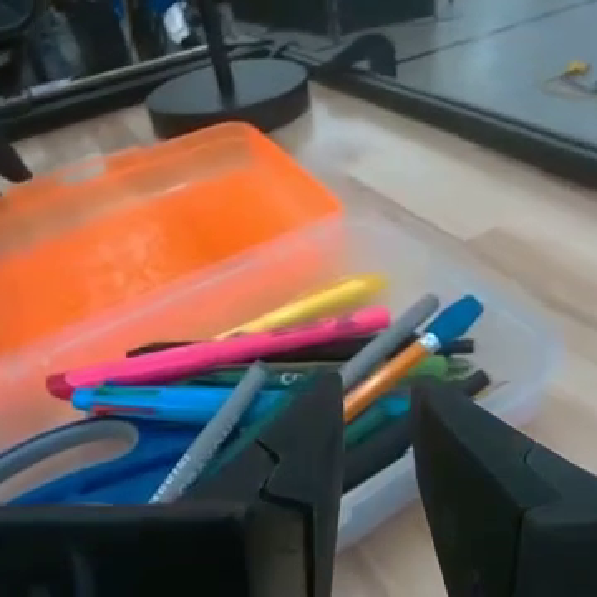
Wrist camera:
Question: Spatially speaking, is the gripper on the right-hand side of the grey pen @ column 194, row 461? Format: JSON
Answer: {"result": true}

Question: Relative to the blue-handled scissors @ column 120, row 481, is the gripper on the right or the left in this photo? Format: JSON
Answer: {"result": "right"}

